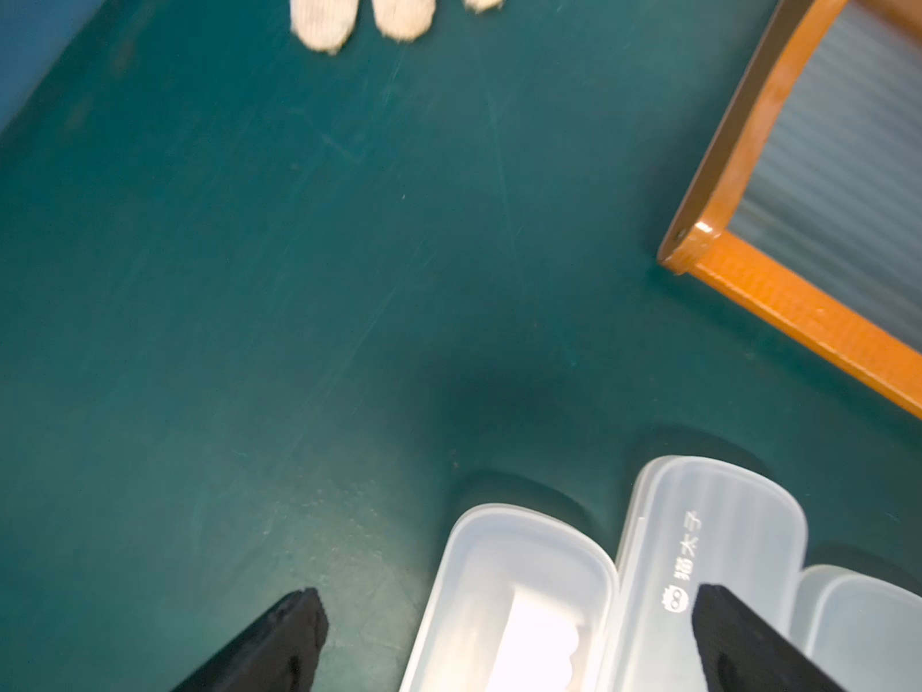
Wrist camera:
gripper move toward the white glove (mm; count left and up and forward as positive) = [88, 145, 170]
